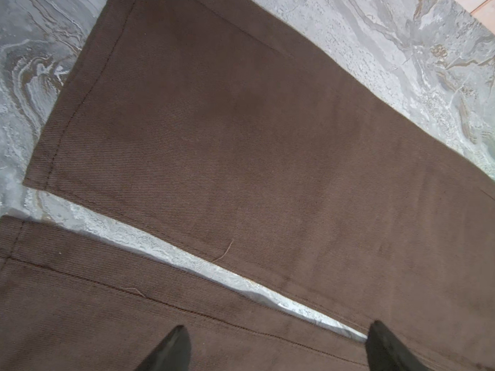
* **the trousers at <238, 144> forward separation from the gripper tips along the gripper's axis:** 16 cm
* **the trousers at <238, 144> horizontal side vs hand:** left
